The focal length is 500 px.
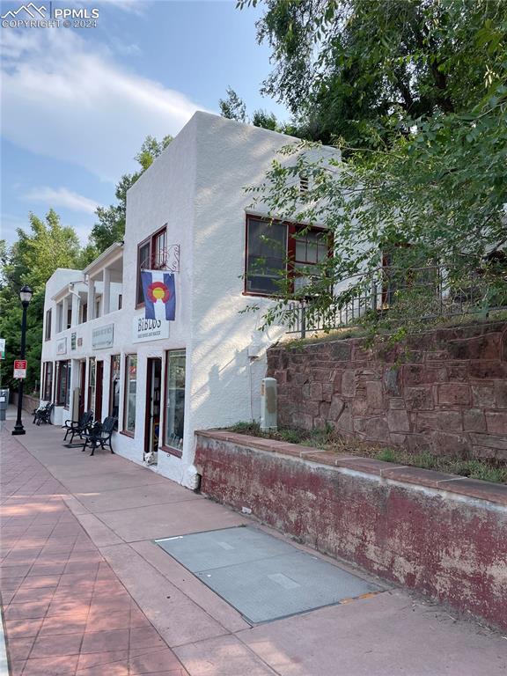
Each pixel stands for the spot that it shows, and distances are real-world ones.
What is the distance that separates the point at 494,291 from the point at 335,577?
284 centimetres

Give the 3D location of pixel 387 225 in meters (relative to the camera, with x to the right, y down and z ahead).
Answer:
(1.40, -1.17, 5.25)

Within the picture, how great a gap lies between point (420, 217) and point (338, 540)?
3.27m

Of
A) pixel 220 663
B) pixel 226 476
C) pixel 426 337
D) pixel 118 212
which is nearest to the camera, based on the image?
pixel 220 663

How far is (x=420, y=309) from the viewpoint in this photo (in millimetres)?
5590

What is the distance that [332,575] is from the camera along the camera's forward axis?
4605mm

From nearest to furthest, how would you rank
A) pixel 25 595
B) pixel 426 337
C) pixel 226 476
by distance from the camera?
1. pixel 25 595
2. pixel 426 337
3. pixel 226 476

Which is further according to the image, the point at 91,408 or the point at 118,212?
the point at 118,212

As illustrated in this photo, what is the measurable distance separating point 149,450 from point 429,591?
7207 millimetres

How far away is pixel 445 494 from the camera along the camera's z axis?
3920 mm

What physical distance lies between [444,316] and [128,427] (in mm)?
8166

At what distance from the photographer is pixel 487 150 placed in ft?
11.0

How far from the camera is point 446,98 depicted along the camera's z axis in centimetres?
864

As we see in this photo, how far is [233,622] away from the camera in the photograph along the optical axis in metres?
3.71

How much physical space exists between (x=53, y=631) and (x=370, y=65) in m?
6.74

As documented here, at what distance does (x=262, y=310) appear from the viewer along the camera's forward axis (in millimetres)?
9000

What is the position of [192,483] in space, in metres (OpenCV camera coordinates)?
(-0.97, 2.32, 8.02)

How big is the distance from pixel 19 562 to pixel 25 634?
5.08ft

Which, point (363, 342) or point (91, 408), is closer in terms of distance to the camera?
point (363, 342)

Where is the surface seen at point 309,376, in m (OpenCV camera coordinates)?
(0.82, 0.56, 7.42)

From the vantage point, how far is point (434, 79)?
8.70 m

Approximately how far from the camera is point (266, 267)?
937cm

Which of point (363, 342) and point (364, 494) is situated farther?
point (363, 342)
